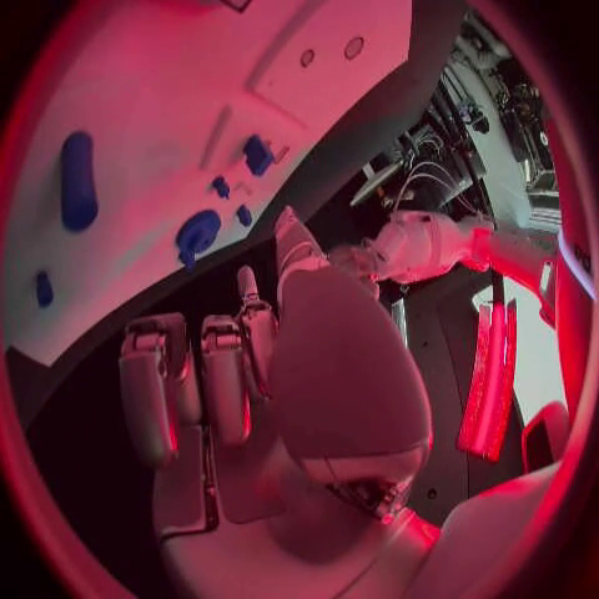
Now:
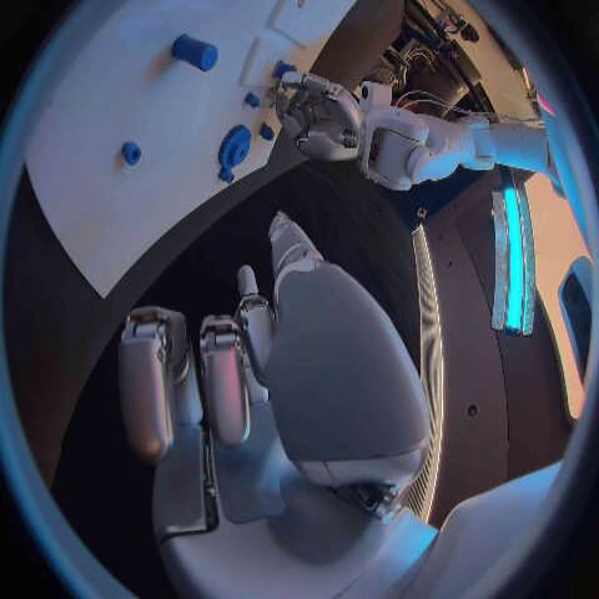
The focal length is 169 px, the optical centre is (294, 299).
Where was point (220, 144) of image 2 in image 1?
[176, 231]
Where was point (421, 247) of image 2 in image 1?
[399, 323]
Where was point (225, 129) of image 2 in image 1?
[182, 217]
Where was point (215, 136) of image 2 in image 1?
[167, 226]
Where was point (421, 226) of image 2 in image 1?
[401, 301]
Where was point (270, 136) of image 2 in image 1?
[248, 220]
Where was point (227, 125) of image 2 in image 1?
[185, 213]
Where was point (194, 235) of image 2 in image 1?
[151, 303]
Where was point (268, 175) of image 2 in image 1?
[247, 245]
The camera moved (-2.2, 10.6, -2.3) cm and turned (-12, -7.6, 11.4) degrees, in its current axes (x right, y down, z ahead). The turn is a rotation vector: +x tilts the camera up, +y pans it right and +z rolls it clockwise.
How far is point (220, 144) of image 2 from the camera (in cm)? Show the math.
In image 1: (176, 231)
Lens distortion: too large to triangulate
Depth: about 18.6 cm
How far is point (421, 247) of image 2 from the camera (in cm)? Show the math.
In image 1: (399, 323)
Lens distortion: too large to triangulate
Depth: about 213.7 cm
